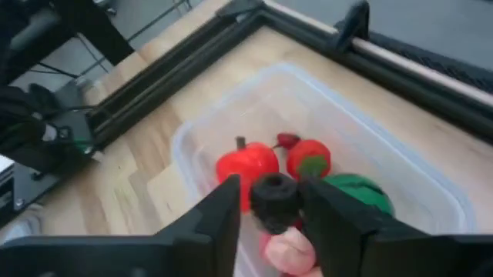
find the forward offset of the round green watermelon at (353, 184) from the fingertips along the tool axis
Approx. 4.8 cm
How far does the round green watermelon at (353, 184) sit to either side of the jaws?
Right: 5.9 cm
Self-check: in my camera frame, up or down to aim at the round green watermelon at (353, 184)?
Down
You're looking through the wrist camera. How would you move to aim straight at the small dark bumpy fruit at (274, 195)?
Right: 0.1 cm, down: 0.3 cm
